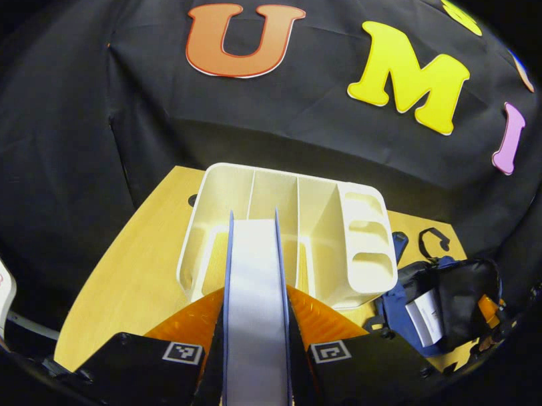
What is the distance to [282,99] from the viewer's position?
0.48 m

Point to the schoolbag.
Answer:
(453, 293)

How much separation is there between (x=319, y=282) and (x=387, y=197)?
42.2 cm

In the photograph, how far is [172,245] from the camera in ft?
1.32

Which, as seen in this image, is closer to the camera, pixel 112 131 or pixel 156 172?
pixel 112 131

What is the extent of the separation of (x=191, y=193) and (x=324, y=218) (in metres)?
0.35

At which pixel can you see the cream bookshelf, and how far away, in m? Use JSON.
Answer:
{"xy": [340, 239], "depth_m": 0.343}

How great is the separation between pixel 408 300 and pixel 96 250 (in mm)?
1101

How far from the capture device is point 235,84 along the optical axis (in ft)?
1.49

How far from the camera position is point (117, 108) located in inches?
18.78

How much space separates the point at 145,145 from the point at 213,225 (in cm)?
45.3

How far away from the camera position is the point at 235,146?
1.894ft

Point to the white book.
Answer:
(426, 319)

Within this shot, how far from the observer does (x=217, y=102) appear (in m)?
0.49

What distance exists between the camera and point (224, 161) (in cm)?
62.1

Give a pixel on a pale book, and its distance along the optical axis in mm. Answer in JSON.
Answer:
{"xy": [257, 306], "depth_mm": 107}

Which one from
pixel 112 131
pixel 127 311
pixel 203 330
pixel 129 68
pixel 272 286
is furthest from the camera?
pixel 112 131

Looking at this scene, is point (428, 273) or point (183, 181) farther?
point (183, 181)

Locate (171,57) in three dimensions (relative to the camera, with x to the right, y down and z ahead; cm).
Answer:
(-25.9, -45.2, 39.1)

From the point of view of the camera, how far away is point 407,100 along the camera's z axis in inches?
16.12

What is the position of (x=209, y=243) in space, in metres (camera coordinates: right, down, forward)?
(-0.124, 0.095, 0.412)
